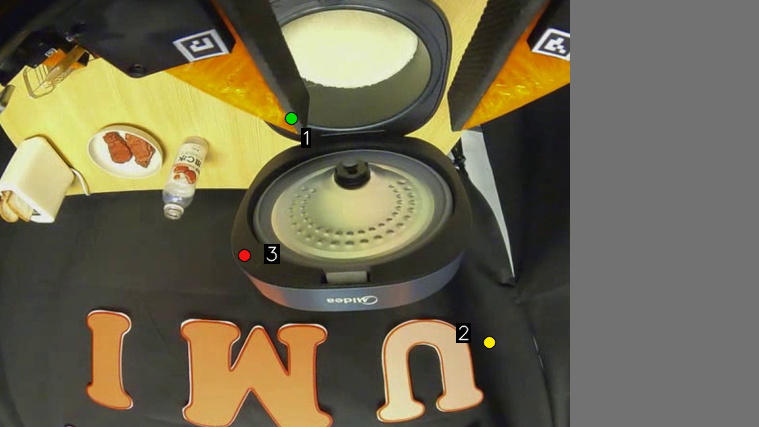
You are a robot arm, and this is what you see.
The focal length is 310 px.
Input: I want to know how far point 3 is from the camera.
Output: From the lens, point 3 is about 0.26 m away.
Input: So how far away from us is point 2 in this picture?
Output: The z-distance from the camera to point 2 is 0.73 m.
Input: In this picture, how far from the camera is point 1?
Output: The camera sees point 1 at a depth of 0.14 m.
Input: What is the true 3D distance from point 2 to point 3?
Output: A straight line from point 2 to point 3 would be 0.92 m long.
